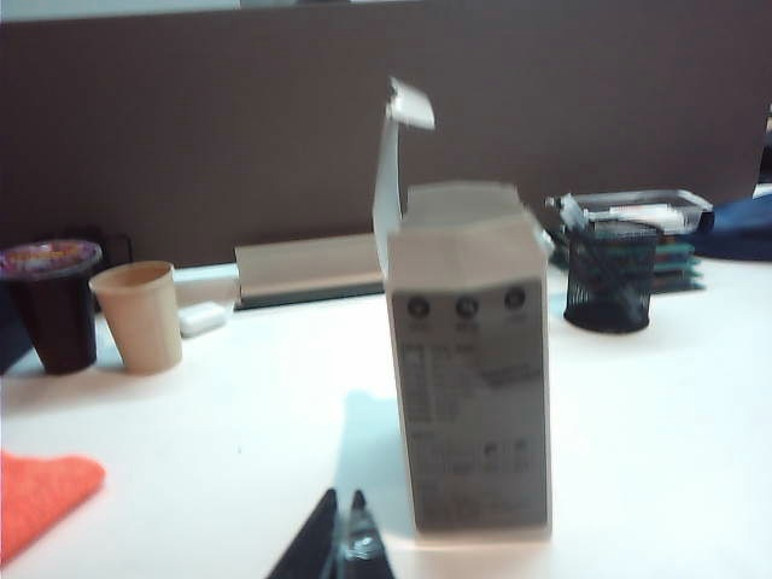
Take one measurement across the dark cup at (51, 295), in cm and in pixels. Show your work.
True size ≈ 13.0 cm
Edge pixels: (51, 240), (51, 374)
Size in the image = 374 - 240 = 134 px
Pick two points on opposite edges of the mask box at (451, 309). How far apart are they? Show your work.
True size ≈ 7.4 cm
Edge pixels: (390, 318), (545, 297)
Size in the image = sqrt((545 - 390)^2 + (318 - 297)^2) = 156 px
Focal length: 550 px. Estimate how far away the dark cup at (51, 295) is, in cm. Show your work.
Distance = focal length * true size / size in the image = 550 * 13.0 / 134 = 53.4 cm
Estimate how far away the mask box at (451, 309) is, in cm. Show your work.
Distance = focal length * true size / size in the image = 550 * 7.4 / 156 = 26.1 cm
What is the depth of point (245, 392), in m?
0.482
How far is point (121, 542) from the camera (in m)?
0.331
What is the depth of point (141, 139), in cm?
68.3
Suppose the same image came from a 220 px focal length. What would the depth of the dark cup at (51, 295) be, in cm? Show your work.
Distance = focal length * true size / size in the image = 220 * 13.0 / 134 = 21.3 cm
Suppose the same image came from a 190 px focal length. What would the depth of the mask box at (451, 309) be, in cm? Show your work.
Distance = focal length * true size / size in the image = 190 * 7.4 / 156 = 9.0 cm
